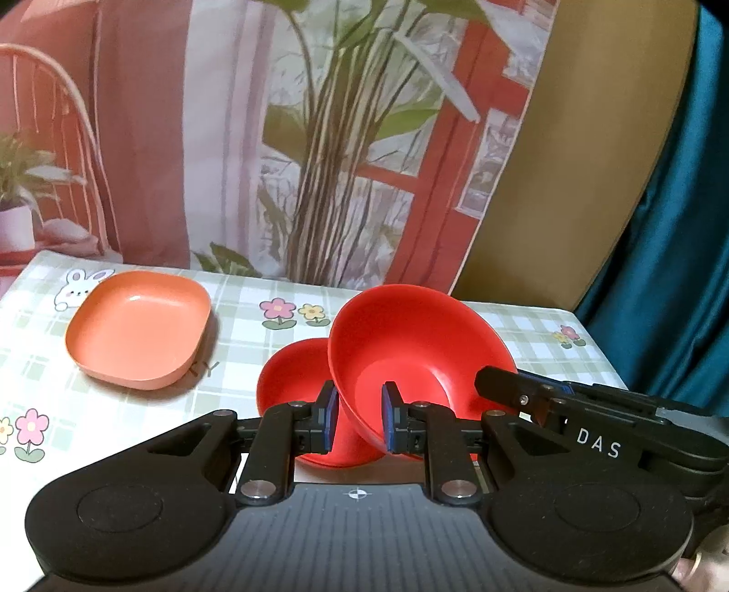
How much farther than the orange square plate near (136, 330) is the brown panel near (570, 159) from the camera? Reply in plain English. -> In this image, the brown panel near (570, 159) is behind the orange square plate near (136, 330) by roughly 7.9 cm.
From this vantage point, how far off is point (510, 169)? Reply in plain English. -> The z-distance from the camera to point (510, 169) is 36.9 cm.
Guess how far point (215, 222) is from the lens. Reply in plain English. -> Point (215, 222) has a depth from the camera of 37.5 cm.
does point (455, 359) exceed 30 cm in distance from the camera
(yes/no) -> No.
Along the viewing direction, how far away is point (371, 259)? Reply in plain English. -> From where the picture was taken, point (371, 259) is about 43.7 cm away.
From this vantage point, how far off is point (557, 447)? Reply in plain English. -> Along the camera's viewing axis, point (557, 447) is 6.9 cm out.
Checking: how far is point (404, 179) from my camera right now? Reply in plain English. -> From the viewpoint of this photo, point (404, 179) is 36.7 cm away.
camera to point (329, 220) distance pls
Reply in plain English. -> Measured from the camera, point (329, 220) is 39.5 cm away.
